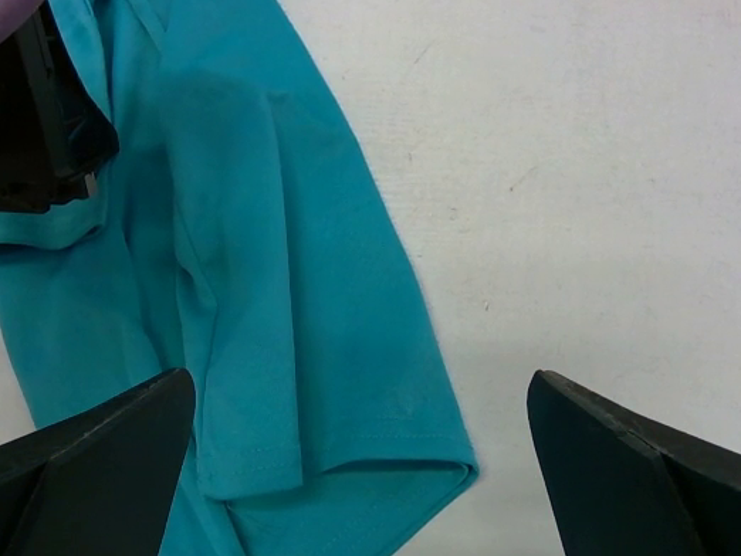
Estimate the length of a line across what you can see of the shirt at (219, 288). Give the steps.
True size ≈ 20.6 cm
Edges: (17, 378), (387, 215)
Apparent size = √((387 - 17)² + (378 - 215)²) = 404 px
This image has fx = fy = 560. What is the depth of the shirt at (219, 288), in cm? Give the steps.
Depth = focal length · true size / apparent size = 560 · 20.6 / 404 = 28.6 cm
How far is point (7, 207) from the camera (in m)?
0.22
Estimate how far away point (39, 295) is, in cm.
28.9
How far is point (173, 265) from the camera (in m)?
0.29
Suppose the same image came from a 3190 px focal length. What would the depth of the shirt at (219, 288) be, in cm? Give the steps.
Depth = focal length · true size / apparent size = 3190 · 20.6 / 404 = 162.7 cm
